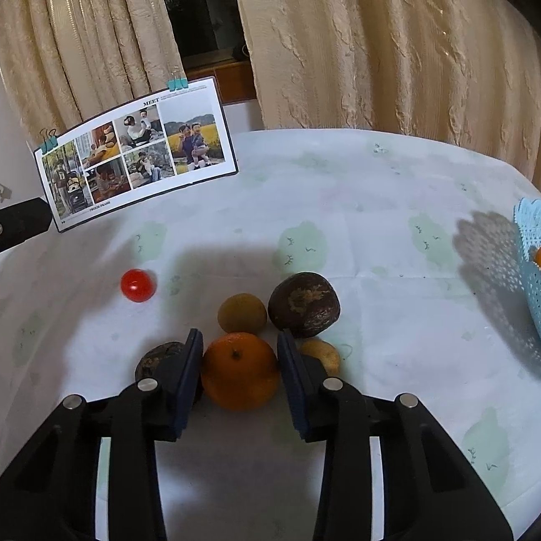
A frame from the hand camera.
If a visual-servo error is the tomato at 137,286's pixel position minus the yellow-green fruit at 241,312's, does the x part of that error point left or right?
Left.
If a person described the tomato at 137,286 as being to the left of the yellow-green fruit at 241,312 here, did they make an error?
No.
